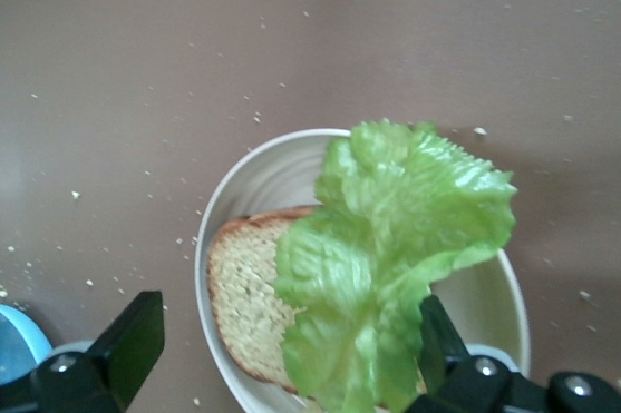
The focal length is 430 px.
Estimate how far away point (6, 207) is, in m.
0.456
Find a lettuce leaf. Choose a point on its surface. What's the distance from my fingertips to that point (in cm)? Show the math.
Where the fingertips would meet: at (293, 304), depth ≈ 16.4 cm
Lettuce leaf: at (414, 209), depth ≈ 15.1 cm
Forward = object depth − fingertip depth = 15.1 − 16.4 = -1.3 cm
Right of the fingertips ≈ 4.3 cm
Down from the fingertips ≈ -3.8 cm
Total distance = √(forward² + right² + down²) = √((-1.3)² + 4.3² + (-3.8)²) = 5.9 cm
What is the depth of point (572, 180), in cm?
19.8
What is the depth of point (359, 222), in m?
0.161
